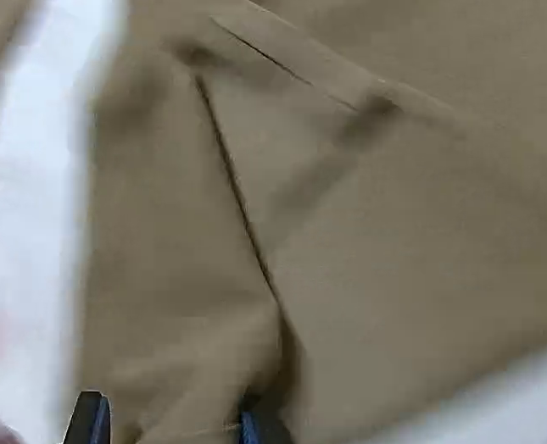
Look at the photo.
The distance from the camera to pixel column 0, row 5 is 219 mm.
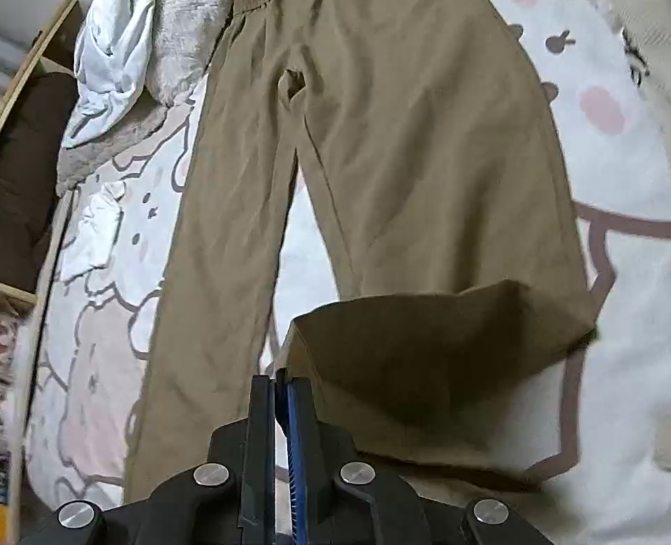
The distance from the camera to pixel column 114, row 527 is 60 mm.
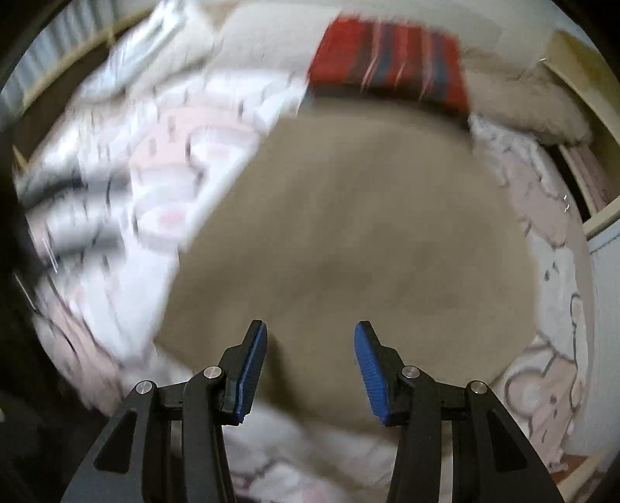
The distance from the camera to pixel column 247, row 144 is 397 mm.
